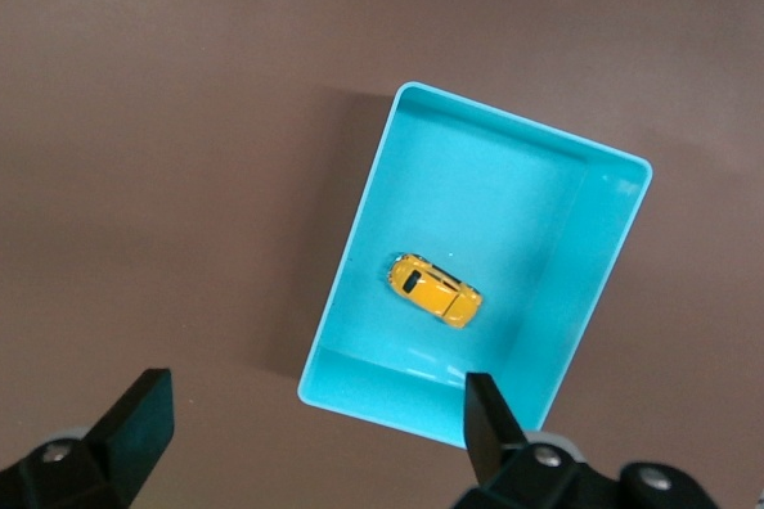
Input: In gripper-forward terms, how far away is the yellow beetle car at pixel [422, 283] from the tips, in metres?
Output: about 0.36m
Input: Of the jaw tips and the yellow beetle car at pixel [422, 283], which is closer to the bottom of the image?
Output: the jaw tips
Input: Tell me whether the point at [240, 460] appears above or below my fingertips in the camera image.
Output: below
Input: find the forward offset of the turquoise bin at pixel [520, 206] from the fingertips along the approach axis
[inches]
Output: about 15in
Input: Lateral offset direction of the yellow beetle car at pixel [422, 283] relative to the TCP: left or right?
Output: right
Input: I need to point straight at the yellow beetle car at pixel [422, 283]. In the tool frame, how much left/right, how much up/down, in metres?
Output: 0.09m to the right, 0.07m down
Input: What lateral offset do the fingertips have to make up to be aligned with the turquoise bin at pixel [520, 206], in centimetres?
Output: 20cm to the right
